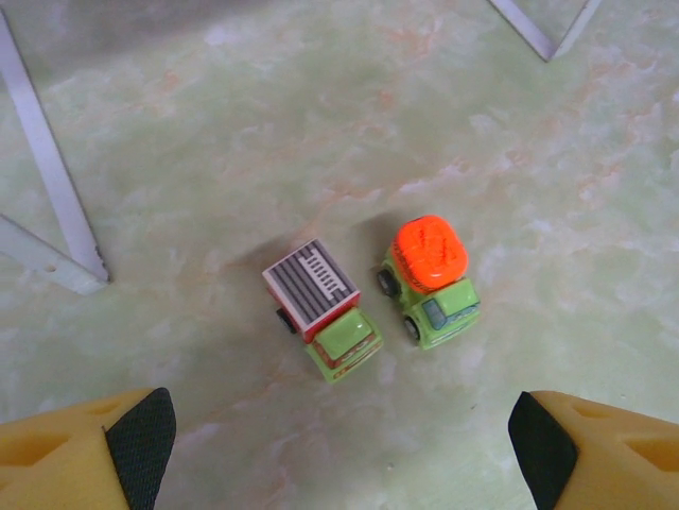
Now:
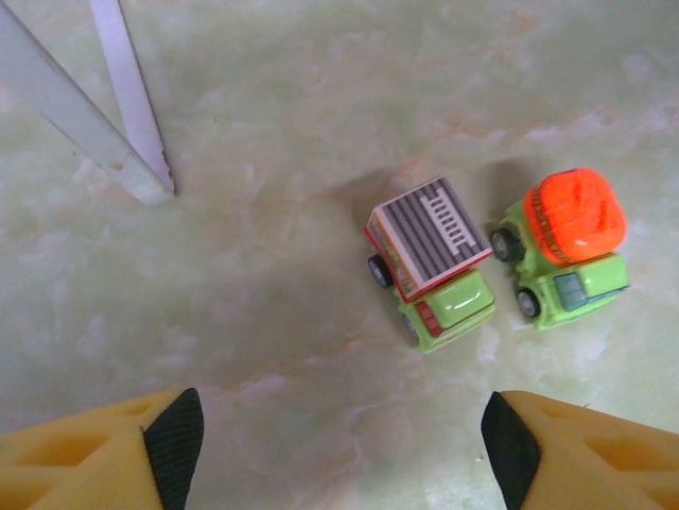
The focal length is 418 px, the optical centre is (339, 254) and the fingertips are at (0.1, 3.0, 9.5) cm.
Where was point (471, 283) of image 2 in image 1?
[350, 319]
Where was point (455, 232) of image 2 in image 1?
[329, 281]
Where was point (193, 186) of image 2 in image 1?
[125, 272]
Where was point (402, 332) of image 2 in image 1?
[312, 369]
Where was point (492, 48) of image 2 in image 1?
[365, 123]
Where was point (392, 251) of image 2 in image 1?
[282, 304]
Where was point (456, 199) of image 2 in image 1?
[328, 255]
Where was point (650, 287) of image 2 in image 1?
[513, 299]
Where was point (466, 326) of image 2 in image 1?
[359, 356]
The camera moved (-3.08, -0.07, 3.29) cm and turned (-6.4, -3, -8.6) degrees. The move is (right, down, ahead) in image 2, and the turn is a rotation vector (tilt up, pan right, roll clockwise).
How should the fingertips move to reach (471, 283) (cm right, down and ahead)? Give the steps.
Match in image 1: (350, 319)
Lens distortion: small
With the camera's turn undone = (350, 319) rotated by (6.4, 3, 8.6) degrees = (365, 275)
Parallax in x = 365 − 471 = -106 px
Pixels from centre = 365 − 339 = 26 px
Depth = (focal length × move right − pixels from centre × move ahead) ÷ parallax = (418 × (-3.08) − 26 × 3.29) ÷ (-106) = (-1287.44 − 85.54) ÷ (-106) = -1372.98 ÷ (-106) = 13.0 cm
Right of the camera = (x − centre x) × depth ÷ focal length = (471 − 339) × 13.0 ÷ 418 = 4.1 cm
Down from the camera = (y − centre y) × depth ÷ focal length = (283 − 254) × 13.0 ÷ 418 = 0.9 cm
From the fingertips = (right, down, depth) − fingertips = (4.1, 0.9, 13.0) − (0.1, 3.0, 9.5) = (4.0, -2.1, 3.5) cm
If I closed now, would that point be between the fingertips? no
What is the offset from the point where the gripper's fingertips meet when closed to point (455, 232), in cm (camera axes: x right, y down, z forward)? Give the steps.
Match in image 1: (329, 281)
Lens distortion: small
With the camera's turn undone = (329, 281) rotated by (6.4, 3, 8.6) degrees = (350, 234)
Parallax in x = 350 − 455 = -105 px
Pixels from centre = 350 − 339 = 11 px
Depth = (focal length × move right − pixels from centre × move ahead) ÷ parallax = (418 × (-3.08) − 11 × 3.29) ÷ (-105) = (-1287.44 − 36.19) ÷ (-105) = -1323.63 ÷ (-105) = 12.6 cm
Right of the camera = (x − centre x) × depth ÷ focal length = (455 − 339) × 12.6 ÷ 418 = 3.5 cm
Down from the camera = (y − centre y) × depth ÷ focal length = (232 − 254) × 12.6 ÷ 418 = -0.7 cm
From the fingertips = (right, down, depth) − fingertips = (3.5, -0.7, 12.6) − (0.1, 3.0, 9.5) = (3.4, -3.7, 3.1) cm
If I closed now, would that point be between the fingertips? no
